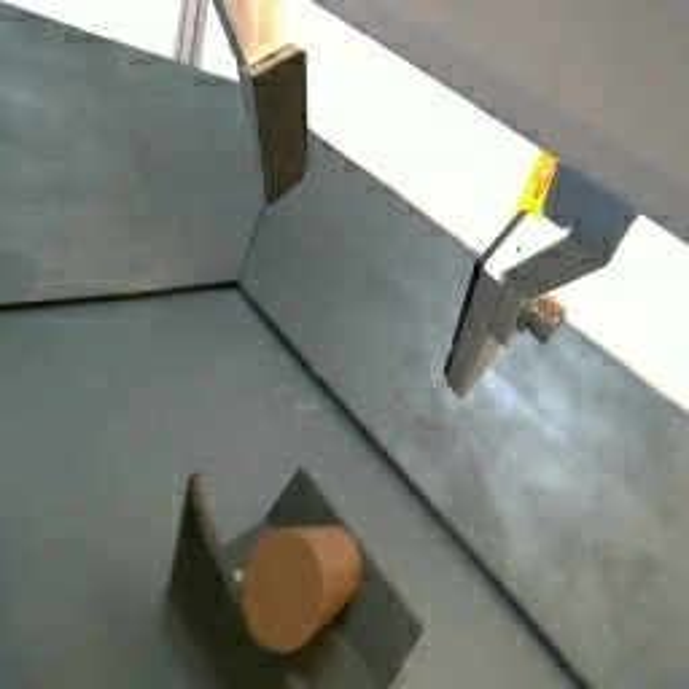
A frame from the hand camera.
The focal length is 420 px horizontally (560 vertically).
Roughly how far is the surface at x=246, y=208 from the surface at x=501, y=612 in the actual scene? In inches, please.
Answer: 17.6
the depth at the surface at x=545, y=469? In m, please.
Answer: 0.381
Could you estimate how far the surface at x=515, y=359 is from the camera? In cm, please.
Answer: 42.4
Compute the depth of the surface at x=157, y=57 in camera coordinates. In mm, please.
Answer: 479
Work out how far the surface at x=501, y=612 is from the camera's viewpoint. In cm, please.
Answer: 34.6
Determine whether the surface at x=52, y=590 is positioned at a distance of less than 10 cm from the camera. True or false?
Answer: False.
